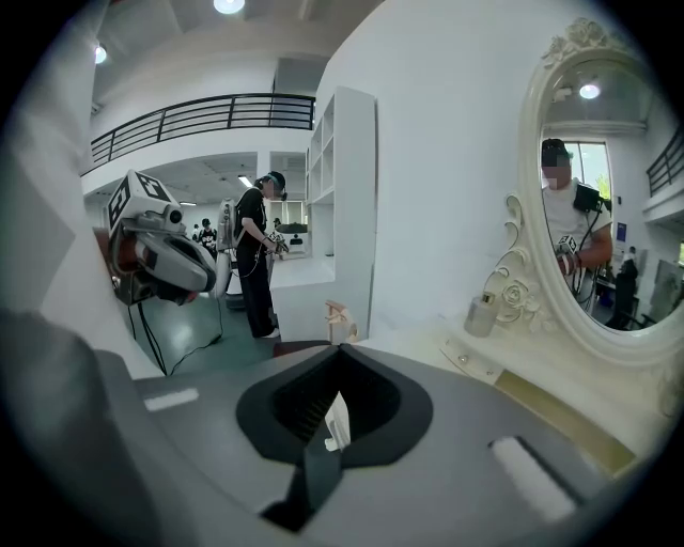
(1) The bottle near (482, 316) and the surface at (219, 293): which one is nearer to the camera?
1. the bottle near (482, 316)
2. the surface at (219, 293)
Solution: 1
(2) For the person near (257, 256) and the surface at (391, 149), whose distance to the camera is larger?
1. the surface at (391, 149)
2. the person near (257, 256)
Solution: 2
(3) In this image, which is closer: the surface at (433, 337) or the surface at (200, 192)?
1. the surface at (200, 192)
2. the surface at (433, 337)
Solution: 2
